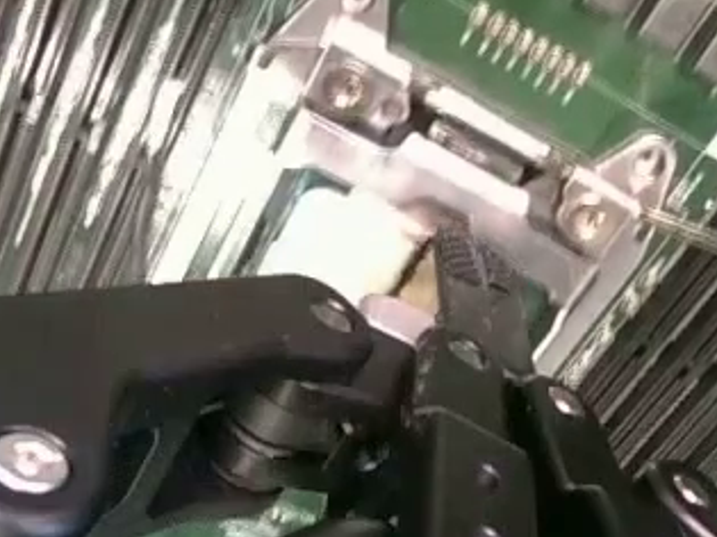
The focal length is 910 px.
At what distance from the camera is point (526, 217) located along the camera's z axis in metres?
0.155

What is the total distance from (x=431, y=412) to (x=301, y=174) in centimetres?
6.4

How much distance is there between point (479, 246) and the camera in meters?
0.156

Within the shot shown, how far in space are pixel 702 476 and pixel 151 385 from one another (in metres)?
0.077

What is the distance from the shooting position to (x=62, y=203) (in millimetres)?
160

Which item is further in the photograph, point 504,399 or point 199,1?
point 199,1

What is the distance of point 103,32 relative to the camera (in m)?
0.146

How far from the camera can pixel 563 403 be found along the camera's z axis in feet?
0.409

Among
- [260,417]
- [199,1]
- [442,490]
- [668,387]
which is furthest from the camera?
[668,387]

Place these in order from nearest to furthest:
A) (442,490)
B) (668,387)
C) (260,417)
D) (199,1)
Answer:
(442,490), (260,417), (199,1), (668,387)

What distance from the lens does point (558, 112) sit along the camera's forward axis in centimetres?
15.1

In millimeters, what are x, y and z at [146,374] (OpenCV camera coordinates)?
(-20, 10, 86)

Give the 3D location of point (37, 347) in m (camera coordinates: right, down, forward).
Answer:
(-0.029, 0.007, 0.081)

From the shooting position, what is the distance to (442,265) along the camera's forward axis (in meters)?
0.147

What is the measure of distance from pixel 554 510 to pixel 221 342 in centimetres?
4.3

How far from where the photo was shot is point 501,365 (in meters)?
0.128

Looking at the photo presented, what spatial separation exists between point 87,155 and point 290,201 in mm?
35

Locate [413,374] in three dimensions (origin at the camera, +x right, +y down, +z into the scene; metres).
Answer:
(0.007, 0.014, 0.116)

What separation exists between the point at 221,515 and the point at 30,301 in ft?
0.115

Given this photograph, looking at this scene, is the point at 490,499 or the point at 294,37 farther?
the point at 294,37

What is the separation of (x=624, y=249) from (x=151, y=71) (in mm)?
85

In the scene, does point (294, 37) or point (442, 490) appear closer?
point (442, 490)

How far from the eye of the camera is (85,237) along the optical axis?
0.534 ft
